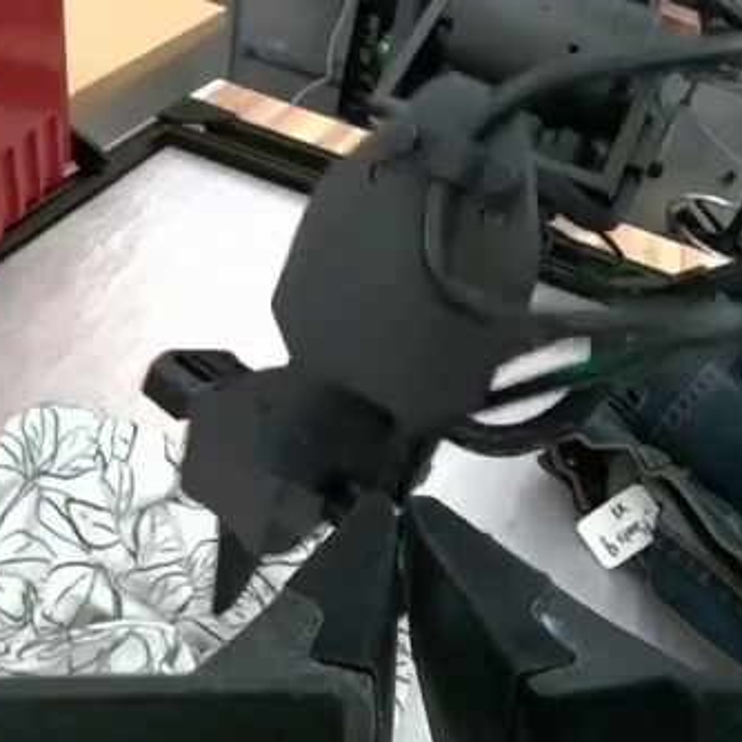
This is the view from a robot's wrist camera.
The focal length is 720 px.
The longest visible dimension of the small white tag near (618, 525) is 2.0 inches.
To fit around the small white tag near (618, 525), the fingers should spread 1.3 inches.
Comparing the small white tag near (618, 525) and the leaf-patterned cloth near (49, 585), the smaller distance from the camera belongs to the leaf-patterned cloth.
